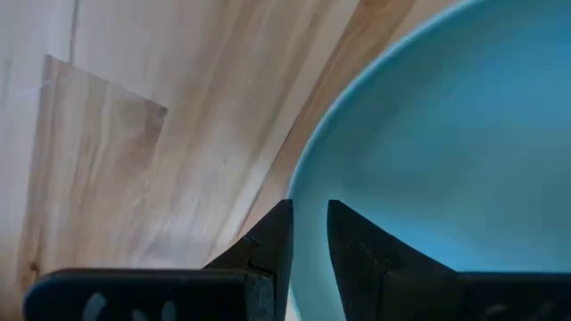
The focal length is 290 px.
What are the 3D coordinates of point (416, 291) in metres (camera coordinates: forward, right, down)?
(0.049, 0.022, 0.022)

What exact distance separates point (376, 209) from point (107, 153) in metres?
0.117

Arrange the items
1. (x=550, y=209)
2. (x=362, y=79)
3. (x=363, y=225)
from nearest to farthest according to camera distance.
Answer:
(x=363, y=225) → (x=362, y=79) → (x=550, y=209)

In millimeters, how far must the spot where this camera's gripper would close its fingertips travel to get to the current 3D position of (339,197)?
20

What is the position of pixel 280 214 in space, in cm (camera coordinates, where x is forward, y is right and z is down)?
(8.9, -0.2, 1.6)

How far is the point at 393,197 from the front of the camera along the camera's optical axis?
0.411ft

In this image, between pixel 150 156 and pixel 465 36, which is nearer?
pixel 465 36

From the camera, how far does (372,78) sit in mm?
104

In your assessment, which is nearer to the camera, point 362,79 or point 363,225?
point 363,225

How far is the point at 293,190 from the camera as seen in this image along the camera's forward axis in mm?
123

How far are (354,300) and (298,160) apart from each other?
0.199ft

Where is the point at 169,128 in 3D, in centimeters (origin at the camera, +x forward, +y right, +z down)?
(11.5, -4.7, -1.4)

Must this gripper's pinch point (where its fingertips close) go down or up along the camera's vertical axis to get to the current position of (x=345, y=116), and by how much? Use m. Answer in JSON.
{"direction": "up", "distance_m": 0.037}

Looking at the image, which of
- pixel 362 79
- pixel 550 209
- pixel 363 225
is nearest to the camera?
pixel 363 225

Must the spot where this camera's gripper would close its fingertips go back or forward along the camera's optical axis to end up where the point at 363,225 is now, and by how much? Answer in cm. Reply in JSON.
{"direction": "back", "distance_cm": 2.6}

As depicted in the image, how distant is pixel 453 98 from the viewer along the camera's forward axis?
0.350ft

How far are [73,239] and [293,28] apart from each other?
0.460 ft

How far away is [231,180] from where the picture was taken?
12.6cm

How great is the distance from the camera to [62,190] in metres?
0.127

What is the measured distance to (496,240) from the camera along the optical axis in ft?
0.443

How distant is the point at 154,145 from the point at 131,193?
0.027m

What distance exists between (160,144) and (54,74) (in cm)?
4.4

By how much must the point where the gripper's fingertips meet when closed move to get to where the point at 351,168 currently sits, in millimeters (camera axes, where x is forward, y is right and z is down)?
(10, 17, -17)

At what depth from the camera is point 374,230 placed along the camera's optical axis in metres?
0.079

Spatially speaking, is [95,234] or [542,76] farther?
[95,234]

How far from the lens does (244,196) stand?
13.0 centimetres

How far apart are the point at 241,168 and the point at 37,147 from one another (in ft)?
0.275
